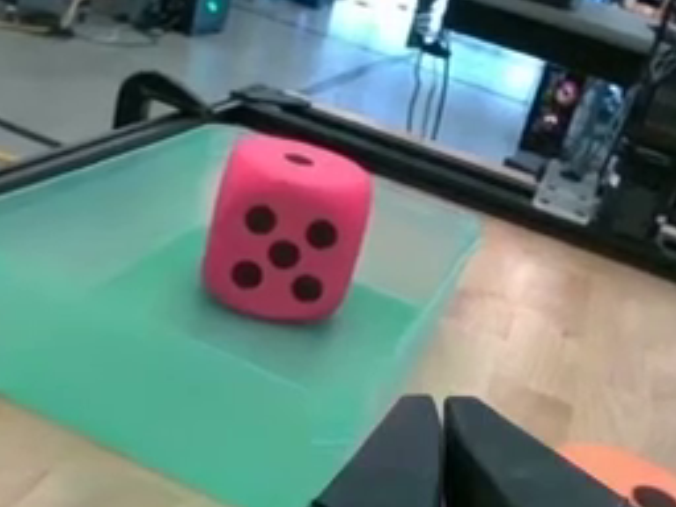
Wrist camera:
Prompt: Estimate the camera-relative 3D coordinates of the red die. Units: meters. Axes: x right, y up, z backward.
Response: (-0.036, 0.034, -0.443)

